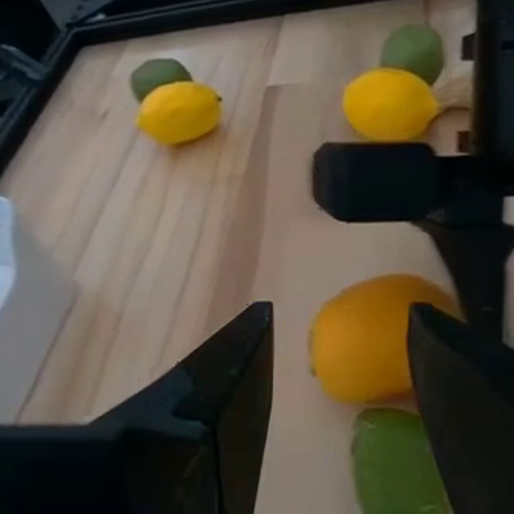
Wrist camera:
The side-to-side move that centers the gripper on the green fruit at pixel <399, 461> is 0.031m right.
The forward offset of the green fruit at pixel <399, 461> from the gripper's fingertips along the approach axis is 0.068m.
